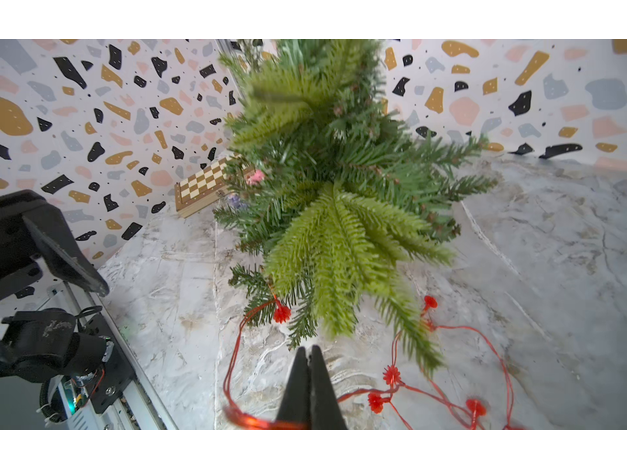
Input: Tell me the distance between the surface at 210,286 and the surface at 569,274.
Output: approximately 608 mm
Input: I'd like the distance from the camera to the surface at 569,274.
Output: approximately 320 mm
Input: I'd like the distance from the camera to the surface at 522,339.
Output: approximately 293 mm
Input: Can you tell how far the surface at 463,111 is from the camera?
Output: approximately 482 mm
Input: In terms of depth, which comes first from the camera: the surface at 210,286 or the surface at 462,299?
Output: the surface at 462,299
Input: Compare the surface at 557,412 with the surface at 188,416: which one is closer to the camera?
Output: the surface at 557,412
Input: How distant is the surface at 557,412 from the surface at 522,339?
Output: approximately 72 mm
